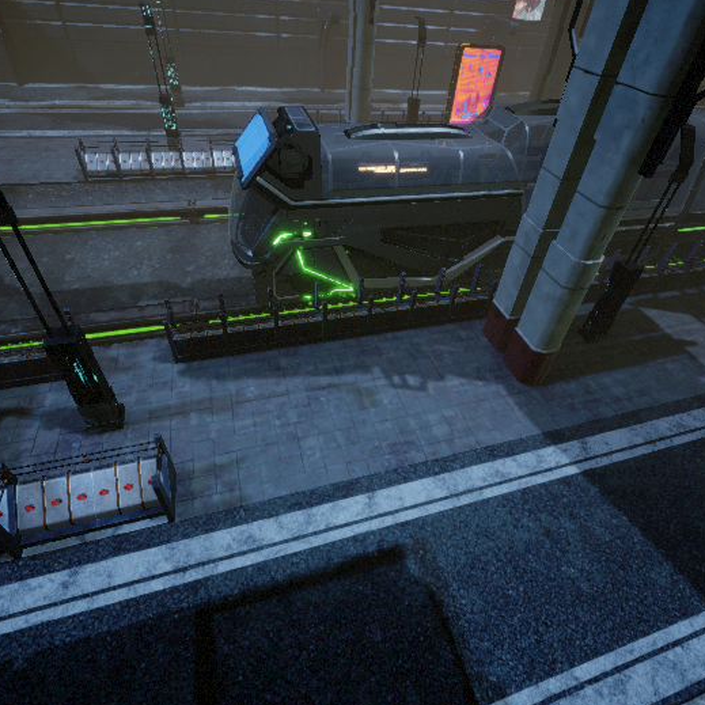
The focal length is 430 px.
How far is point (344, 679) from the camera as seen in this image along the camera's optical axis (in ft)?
21.4

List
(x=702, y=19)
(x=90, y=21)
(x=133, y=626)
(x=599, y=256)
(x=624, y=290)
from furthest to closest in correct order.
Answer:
(x=90, y=21), (x=624, y=290), (x=599, y=256), (x=133, y=626), (x=702, y=19)

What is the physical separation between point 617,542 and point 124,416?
33.1 ft

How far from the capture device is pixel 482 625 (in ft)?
23.1

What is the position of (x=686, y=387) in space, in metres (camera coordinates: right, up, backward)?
(8.78, -0.91, -11.00)

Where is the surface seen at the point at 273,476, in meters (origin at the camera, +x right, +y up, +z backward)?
(-1.52, -2.39, -8.73)

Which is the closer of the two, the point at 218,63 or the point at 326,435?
the point at 326,435

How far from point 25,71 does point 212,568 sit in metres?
32.1

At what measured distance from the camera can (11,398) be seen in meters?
9.78

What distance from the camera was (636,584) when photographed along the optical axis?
7.54 m

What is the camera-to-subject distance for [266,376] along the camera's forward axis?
10.6m

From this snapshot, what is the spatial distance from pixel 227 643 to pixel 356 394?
5.23m

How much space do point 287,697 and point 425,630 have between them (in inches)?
86.3

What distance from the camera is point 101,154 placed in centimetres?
1763

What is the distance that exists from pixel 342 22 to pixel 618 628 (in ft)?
111

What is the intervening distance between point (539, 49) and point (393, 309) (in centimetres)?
3299

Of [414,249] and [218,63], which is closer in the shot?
[414,249]

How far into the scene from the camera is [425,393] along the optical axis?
34.2 feet

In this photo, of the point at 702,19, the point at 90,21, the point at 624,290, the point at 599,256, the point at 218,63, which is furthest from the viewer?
the point at 218,63

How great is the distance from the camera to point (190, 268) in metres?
15.5

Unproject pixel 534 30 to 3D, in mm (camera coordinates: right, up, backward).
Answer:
(13678, 24179, -30781)

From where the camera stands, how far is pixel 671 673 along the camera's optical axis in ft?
21.9

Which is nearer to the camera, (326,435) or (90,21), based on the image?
(326,435)
